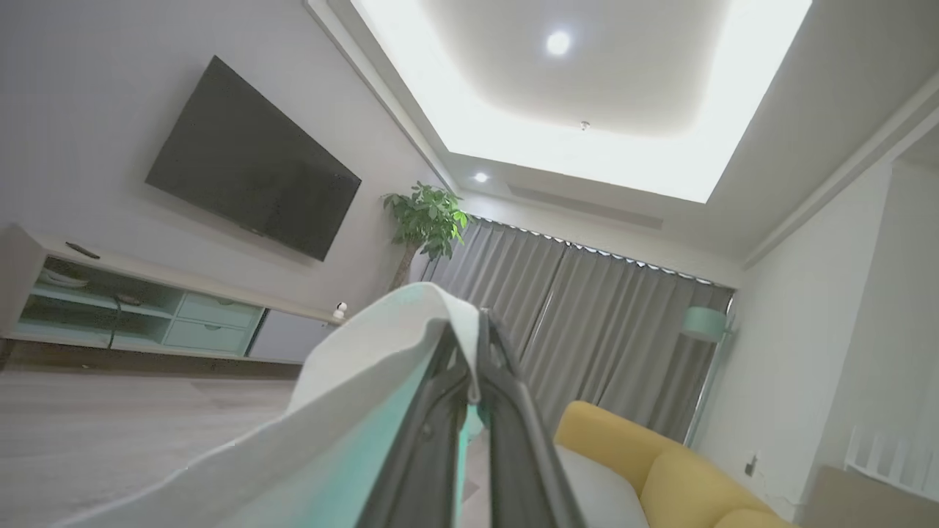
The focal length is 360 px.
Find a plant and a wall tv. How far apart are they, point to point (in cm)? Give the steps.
Plant: pixel (425, 217), depth ≈ 322.3 cm
Wall tv: pixel (249, 182), depth ≈ 209.0 cm
Difference in the image plane ≈ 88.6 cm
Depth difference = 322.3 - 209.0 = 113.3 cm
Total distance = √(difference in the image plane² + depth difference²) = √(88.6² + 113.3²) = 143.8 cm
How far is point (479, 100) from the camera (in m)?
2.83
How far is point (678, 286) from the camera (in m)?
3.27
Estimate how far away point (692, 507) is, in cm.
134.0
